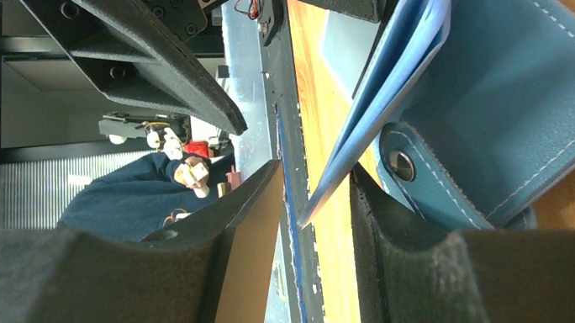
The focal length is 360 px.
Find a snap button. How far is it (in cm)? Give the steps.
Location: (401, 165)
Edge pixels: (389, 154), (414, 176)
Span in pixels = √((414 - 389)² + (176 - 154)²) = 33 px
Physical span ≈ 1.0 cm
Distance from the camera = focal length · physical span / span in pixels = 360 · 1.0 / 33 = 10.9 cm
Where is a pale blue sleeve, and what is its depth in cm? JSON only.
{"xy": [395, 71], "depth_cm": 10.8}
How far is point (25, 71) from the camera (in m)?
3.204
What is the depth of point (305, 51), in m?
0.289
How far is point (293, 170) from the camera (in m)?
0.346
